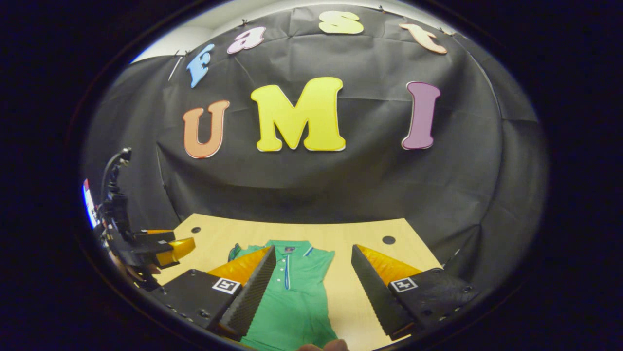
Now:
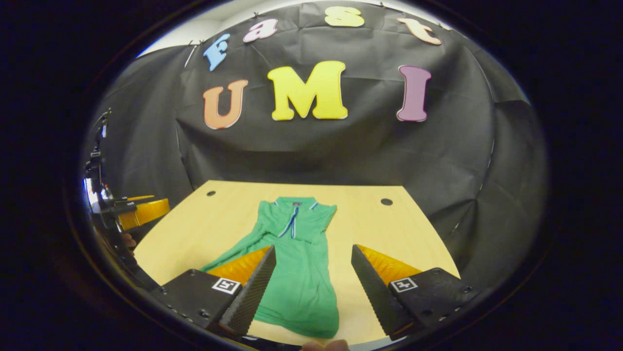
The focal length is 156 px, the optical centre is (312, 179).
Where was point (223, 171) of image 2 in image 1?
[208, 205]
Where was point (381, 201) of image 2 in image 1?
[382, 238]
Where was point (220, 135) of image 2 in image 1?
[201, 165]
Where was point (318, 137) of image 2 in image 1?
[310, 171]
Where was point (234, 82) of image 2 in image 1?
[214, 103]
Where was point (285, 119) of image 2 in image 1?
[272, 151]
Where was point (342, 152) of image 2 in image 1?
[338, 187]
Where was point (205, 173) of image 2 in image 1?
[190, 205]
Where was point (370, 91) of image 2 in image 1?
[372, 115]
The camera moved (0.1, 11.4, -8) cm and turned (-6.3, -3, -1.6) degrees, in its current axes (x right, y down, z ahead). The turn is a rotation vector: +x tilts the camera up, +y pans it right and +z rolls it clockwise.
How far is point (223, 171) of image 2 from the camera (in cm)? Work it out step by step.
Match in image 1: (208, 205)
Lens distortion: too large to triangulate
Depth by eye ≈ 85.0 cm
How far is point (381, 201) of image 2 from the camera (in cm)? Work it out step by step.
Match in image 1: (382, 238)
Lens distortion: too large to triangulate
Depth by eye ≈ 60.0 cm
